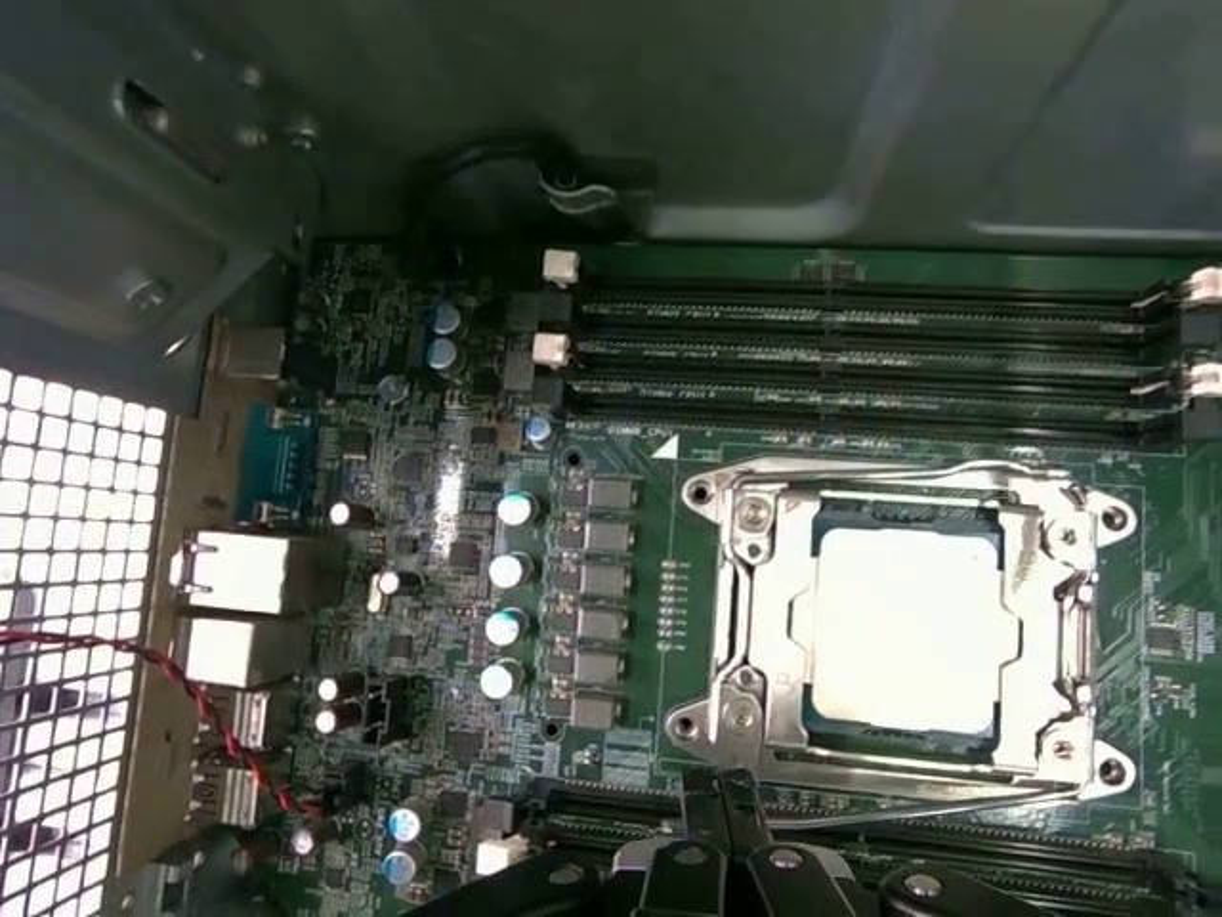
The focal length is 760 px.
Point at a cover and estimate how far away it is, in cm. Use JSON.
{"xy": [1056, 616], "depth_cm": 16.6}
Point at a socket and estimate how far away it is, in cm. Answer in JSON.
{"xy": [772, 631], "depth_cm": 17.3}
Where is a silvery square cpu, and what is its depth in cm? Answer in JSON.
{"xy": [907, 631], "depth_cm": 16.7}
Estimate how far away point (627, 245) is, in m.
0.194
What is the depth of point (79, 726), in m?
0.149
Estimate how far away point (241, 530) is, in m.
0.175
